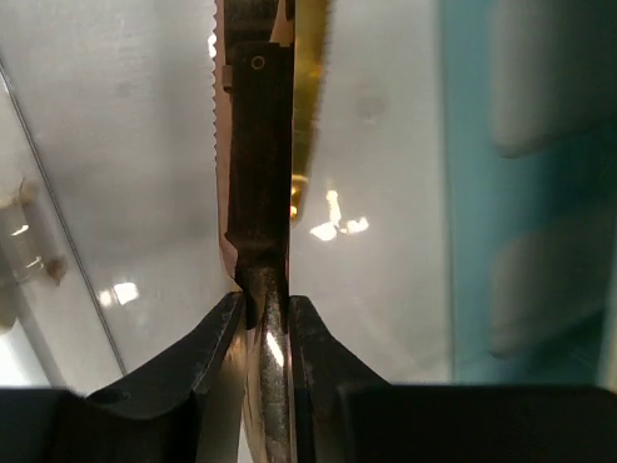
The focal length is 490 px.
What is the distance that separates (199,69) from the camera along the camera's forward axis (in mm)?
147

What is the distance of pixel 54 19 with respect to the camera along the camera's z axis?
12.7cm

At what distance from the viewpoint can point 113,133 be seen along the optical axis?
0.143m

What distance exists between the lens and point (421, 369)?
0.240m

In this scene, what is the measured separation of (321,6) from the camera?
151mm

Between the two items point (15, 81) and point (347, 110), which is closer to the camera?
point (15, 81)

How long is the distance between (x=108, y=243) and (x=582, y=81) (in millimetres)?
204

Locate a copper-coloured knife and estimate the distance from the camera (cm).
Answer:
(257, 128), 12.0 cm

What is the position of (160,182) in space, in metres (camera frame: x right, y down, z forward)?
(-0.047, -0.016, 0.153)

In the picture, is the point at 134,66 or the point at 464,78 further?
the point at 464,78

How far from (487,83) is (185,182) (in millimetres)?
123

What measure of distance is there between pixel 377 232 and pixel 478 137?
57 millimetres

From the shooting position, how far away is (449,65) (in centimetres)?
18.5

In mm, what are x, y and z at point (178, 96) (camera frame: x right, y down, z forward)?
(-39, -41, 147)

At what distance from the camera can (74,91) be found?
0.134 m

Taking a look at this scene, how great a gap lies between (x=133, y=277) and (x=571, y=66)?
195 millimetres

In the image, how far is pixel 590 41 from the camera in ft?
0.688

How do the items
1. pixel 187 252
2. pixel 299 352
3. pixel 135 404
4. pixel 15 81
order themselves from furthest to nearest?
1. pixel 187 252
2. pixel 15 81
3. pixel 299 352
4. pixel 135 404
